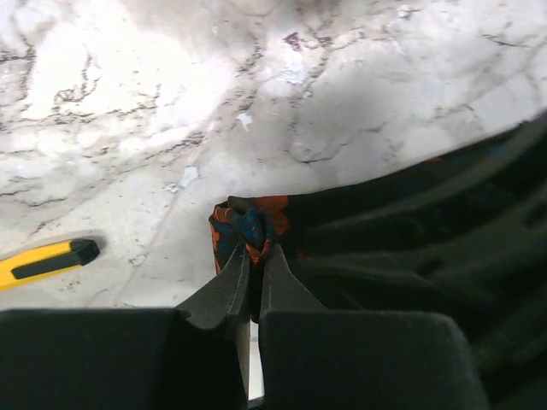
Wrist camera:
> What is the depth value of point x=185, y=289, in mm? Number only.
191
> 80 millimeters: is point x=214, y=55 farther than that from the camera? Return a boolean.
True
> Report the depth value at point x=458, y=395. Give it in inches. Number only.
1.1
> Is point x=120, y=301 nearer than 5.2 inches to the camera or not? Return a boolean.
False
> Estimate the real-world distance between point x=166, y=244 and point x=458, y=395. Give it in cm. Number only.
17.2
